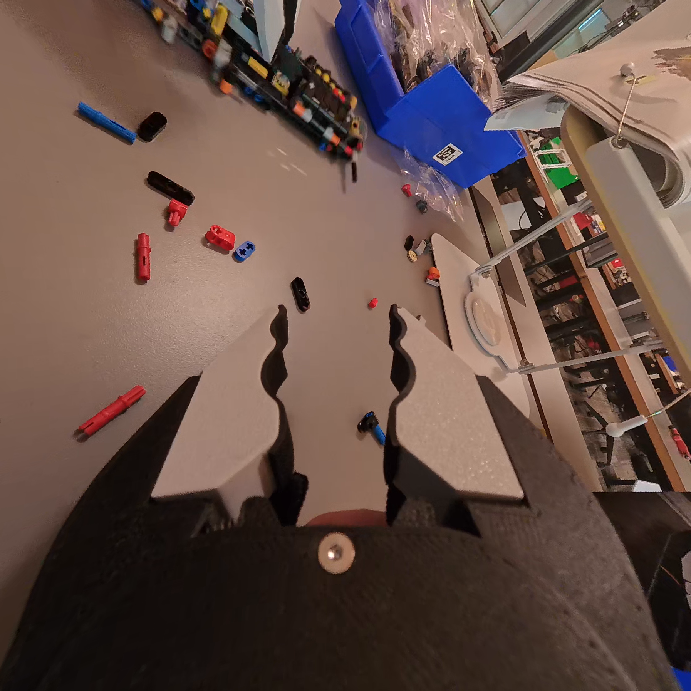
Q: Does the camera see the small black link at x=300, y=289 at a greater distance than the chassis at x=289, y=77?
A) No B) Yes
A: A)
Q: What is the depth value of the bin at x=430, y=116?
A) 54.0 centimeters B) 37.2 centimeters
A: B)
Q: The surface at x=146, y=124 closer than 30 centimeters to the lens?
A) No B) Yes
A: B)
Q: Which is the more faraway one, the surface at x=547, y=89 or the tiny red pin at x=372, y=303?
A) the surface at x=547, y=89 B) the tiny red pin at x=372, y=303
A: A)
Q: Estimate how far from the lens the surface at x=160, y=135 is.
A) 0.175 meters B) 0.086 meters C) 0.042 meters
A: A)
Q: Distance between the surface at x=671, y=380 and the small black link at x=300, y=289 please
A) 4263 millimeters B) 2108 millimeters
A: A)
